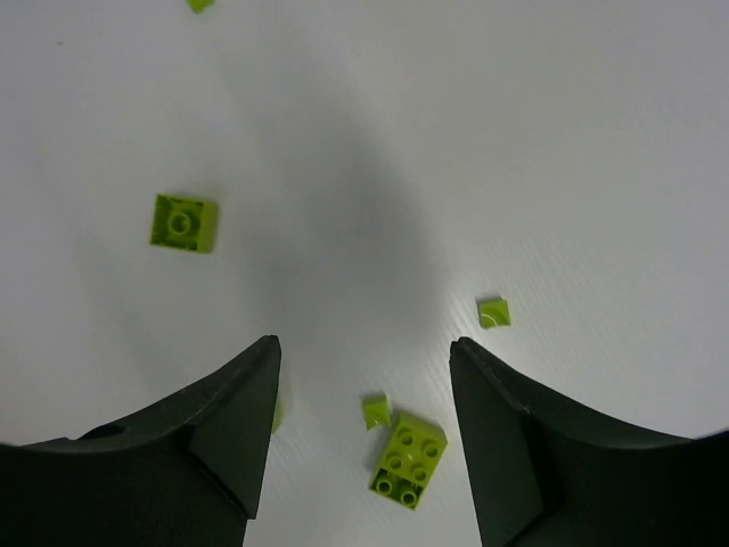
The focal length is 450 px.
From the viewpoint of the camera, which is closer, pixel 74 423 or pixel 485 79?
pixel 485 79

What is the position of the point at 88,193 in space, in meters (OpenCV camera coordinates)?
(-0.186, -0.056, 0.289)

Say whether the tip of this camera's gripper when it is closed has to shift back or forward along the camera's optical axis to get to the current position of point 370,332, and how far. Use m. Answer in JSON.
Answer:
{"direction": "forward", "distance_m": 0.135}

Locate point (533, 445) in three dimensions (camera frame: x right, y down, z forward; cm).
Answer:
(2.7, 2.8, 7.5)

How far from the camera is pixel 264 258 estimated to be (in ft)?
0.937

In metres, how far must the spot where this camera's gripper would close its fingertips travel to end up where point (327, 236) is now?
0.145

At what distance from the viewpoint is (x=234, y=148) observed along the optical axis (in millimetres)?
284

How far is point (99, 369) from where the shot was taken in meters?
0.293

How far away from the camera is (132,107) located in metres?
0.286

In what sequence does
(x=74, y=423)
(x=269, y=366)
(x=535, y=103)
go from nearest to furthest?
1. (x=269, y=366)
2. (x=535, y=103)
3. (x=74, y=423)

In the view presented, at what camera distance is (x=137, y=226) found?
0.289 m

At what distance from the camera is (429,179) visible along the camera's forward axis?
0.279 metres

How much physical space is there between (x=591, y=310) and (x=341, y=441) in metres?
0.178

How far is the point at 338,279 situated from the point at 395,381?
0.074m

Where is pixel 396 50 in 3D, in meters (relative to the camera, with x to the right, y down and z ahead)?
(0.015, -0.142, 0.277)

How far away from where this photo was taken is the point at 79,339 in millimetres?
293

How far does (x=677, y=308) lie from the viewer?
0.275 meters

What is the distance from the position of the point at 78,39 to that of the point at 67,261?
14.4 centimetres

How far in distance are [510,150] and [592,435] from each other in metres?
0.240

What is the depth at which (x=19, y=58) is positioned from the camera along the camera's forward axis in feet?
0.947

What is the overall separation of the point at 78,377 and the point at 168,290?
8.6cm

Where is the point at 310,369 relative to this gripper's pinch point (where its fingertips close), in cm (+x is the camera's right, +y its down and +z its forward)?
(-3.7, 3.6, 13.8)

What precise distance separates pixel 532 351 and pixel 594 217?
9.1 centimetres

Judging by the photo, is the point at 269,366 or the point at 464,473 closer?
the point at 269,366

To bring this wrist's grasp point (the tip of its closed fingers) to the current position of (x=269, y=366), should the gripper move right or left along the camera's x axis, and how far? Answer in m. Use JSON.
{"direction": "left", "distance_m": 0.028}

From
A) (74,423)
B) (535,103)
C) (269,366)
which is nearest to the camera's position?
(269,366)

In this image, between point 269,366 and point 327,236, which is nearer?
point 269,366
